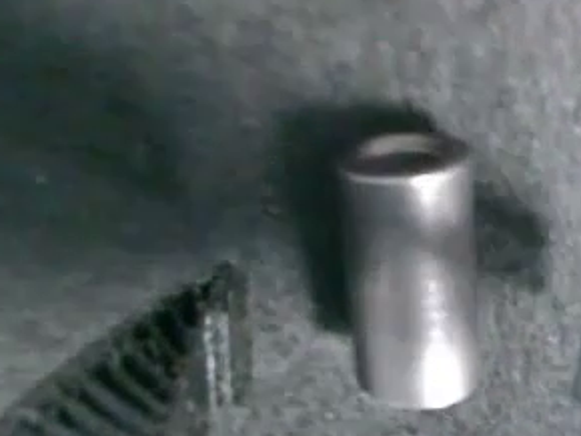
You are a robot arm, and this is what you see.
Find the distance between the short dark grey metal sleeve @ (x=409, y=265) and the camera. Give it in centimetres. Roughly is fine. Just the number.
12
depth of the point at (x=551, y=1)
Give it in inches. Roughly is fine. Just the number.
5
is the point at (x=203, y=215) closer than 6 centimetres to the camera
no
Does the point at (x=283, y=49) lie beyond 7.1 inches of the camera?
no
